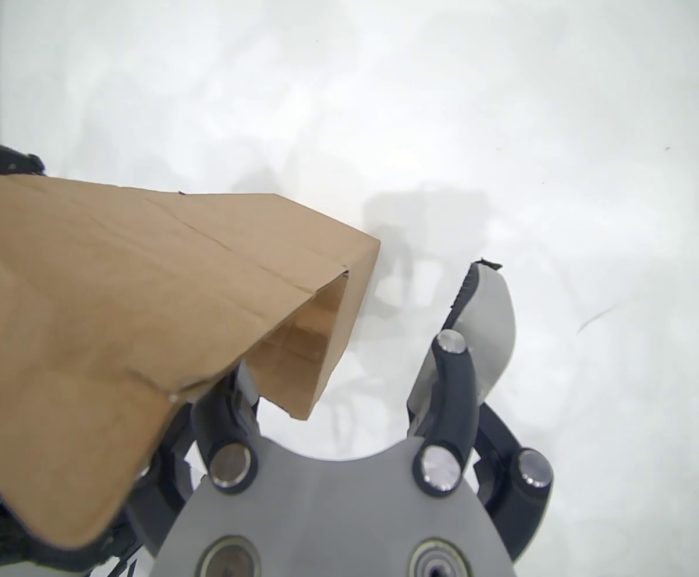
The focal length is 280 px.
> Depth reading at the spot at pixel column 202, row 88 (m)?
Around 0.175 m.
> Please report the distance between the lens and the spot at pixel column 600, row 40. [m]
Around 0.118 m.
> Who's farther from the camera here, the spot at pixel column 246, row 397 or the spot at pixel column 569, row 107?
The spot at pixel column 569, row 107.
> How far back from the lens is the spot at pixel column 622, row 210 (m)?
Around 0.139 m.
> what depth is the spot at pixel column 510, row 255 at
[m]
Around 0.161 m.
